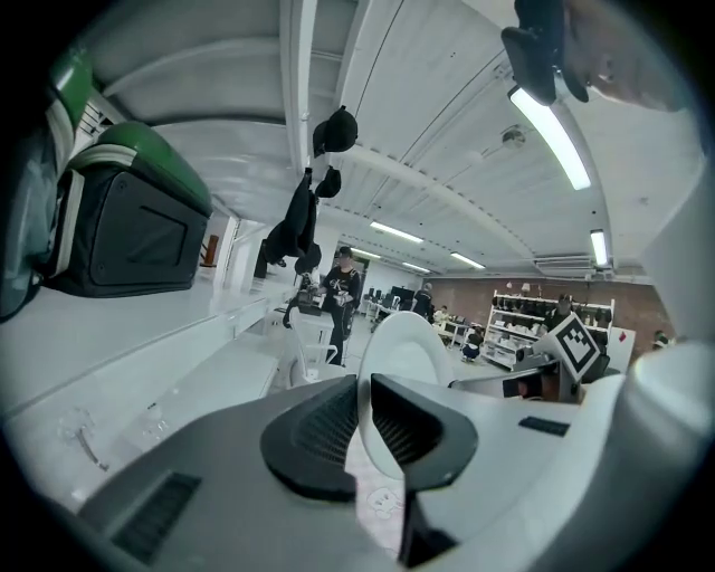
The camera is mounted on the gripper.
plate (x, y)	(404, 350)
